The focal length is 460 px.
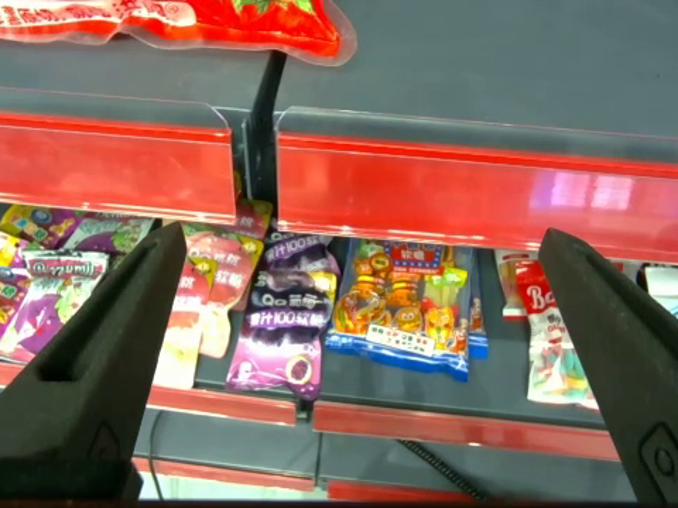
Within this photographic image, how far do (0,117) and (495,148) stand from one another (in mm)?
201

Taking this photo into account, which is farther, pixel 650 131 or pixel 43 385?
pixel 650 131

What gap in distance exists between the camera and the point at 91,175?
20.0cm

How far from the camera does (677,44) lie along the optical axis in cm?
21.1

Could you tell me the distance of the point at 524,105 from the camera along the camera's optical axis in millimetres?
190

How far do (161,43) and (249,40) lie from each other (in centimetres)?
4.0

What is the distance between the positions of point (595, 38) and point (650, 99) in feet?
0.139

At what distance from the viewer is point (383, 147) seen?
18.0cm

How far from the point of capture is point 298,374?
0.527 meters

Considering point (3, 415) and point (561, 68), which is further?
point (561, 68)

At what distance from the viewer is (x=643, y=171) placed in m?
0.179

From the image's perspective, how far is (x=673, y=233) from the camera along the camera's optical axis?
0.651 feet

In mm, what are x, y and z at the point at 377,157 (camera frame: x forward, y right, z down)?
(182, 15, -38)

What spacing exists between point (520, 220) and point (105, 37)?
20.2 cm

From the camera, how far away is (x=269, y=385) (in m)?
0.528

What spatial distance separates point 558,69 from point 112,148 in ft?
0.634

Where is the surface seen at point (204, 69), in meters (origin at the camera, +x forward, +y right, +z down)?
(0.199, -0.059, -0.080)

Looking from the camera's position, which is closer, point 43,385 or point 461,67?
point 43,385

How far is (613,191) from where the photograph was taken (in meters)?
0.186

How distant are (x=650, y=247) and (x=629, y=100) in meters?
0.064

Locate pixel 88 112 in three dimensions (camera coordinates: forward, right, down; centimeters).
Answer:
(19.1, -10.5, -5.9)
